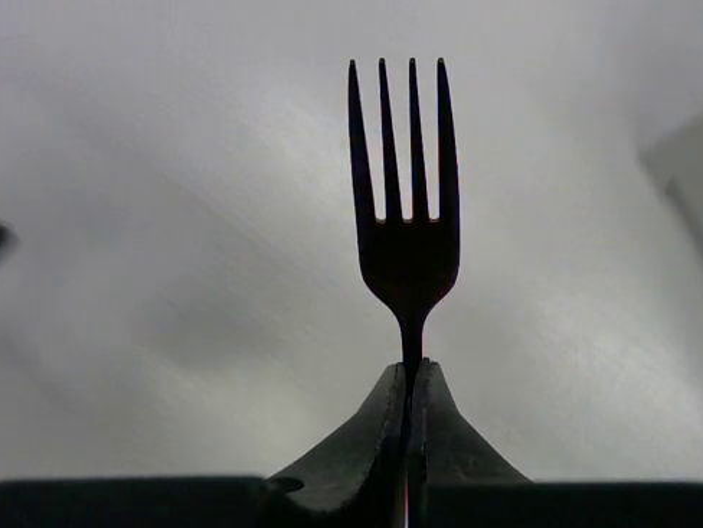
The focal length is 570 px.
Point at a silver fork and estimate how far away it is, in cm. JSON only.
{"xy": [408, 256], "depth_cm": 13.4}
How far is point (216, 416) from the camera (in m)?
0.250
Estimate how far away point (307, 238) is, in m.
0.244
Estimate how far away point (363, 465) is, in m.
0.081
